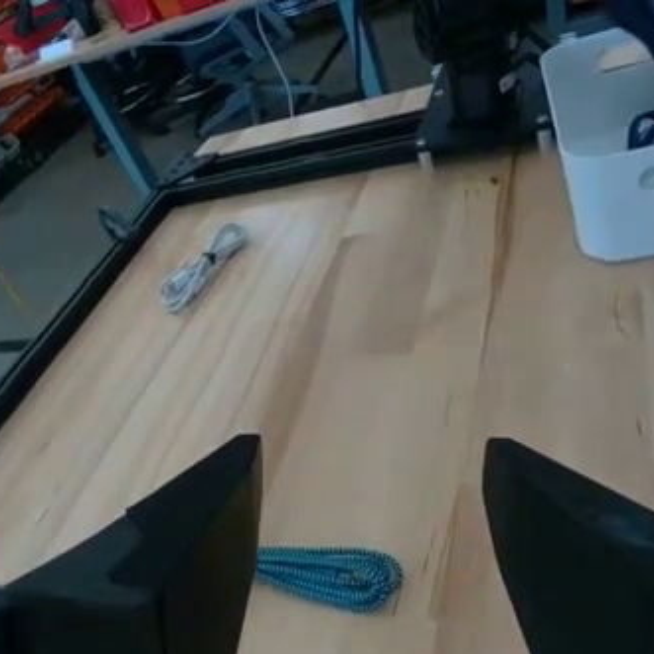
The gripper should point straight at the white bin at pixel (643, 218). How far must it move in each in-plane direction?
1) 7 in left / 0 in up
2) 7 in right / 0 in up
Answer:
2)
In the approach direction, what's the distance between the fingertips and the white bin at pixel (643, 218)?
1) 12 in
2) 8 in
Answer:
1)
